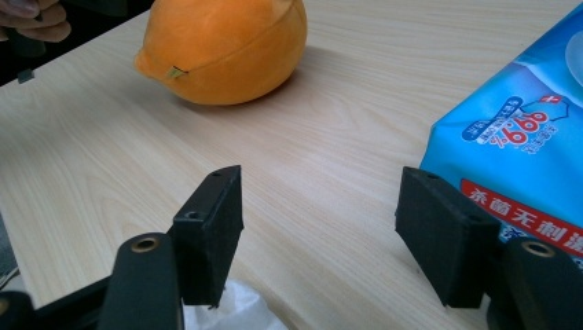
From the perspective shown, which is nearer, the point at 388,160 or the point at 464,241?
the point at 464,241

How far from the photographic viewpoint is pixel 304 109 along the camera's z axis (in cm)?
25.8

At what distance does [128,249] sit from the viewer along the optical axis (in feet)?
0.208

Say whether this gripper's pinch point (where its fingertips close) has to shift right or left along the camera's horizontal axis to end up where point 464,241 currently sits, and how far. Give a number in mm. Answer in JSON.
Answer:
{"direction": "right", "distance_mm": 31}

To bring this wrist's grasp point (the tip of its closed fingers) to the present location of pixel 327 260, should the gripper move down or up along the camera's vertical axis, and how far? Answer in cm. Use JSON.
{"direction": "down", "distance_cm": 4.6}

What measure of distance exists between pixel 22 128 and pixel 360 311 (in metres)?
0.428

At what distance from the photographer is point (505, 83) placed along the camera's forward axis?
14.0 centimetres

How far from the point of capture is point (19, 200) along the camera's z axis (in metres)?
0.262

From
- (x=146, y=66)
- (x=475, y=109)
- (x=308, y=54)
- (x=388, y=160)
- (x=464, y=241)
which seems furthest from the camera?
(x=308, y=54)

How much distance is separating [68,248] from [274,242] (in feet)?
0.504

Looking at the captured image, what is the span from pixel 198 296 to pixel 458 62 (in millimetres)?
273

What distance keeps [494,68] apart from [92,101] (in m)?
0.423

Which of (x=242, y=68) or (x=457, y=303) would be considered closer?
(x=457, y=303)

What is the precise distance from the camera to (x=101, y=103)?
1.148 ft

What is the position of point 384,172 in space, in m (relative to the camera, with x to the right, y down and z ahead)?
(0.061, 0.005, 0.195)

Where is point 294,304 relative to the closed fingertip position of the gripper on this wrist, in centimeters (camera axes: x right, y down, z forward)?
(-0.7, 6.5, 4.0)

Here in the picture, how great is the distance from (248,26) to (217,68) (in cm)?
3.8

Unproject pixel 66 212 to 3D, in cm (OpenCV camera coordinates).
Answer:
(-18.0, 3.8, 23.8)

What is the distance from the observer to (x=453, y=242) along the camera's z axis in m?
0.072

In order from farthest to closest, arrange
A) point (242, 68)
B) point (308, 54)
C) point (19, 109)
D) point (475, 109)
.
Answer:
point (19, 109)
point (308, 54)
point (242, 68)
point (475, 109)

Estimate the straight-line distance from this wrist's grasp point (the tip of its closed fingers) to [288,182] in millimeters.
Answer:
96

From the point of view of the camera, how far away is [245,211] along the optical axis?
19.9 cm

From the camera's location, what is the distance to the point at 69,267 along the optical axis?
0.200 meters

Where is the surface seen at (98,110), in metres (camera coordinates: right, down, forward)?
(-0.222, -0.062, 0.341)

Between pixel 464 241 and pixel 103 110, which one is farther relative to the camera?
pixel 103 110

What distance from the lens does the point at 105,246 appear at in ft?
0.674
